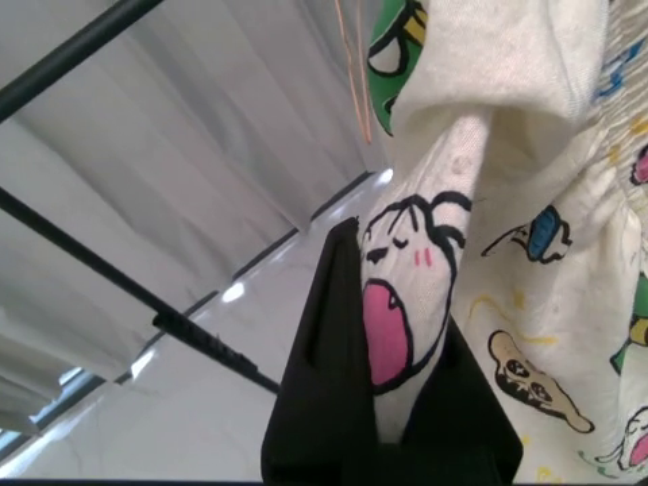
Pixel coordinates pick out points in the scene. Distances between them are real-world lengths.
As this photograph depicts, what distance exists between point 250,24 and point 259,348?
106.0 centimetres

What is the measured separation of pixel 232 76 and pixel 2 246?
870 mm

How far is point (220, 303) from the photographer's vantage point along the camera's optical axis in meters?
1.767

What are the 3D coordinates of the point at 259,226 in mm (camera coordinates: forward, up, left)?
(1733, 67, 253)

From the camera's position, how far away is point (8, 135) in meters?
1.163

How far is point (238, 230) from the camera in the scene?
169.5cm

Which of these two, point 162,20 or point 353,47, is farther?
point 353,47

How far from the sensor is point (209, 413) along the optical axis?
148.0 cm

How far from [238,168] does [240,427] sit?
2.838ft

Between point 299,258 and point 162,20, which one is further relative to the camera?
point 299,258

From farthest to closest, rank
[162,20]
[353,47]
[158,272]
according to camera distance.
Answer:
[158,272]
[353,47]
[162,20]

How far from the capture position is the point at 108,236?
1.456m

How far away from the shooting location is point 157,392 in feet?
5.372

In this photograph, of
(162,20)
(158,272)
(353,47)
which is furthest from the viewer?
(158,272)

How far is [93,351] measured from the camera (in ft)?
5.353

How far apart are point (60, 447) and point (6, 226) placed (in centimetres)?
93.5

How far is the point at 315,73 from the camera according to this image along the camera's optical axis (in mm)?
1492

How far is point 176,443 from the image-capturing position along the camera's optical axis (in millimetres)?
1471

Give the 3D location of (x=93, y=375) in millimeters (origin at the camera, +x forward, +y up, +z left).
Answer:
(1744, -534, 922)

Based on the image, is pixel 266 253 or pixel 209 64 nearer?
pixel 209 64

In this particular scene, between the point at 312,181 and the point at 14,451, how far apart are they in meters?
1.622

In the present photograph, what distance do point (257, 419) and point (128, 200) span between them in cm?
81.7

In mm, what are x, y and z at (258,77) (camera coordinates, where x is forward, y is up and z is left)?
(1414, 535, 211)
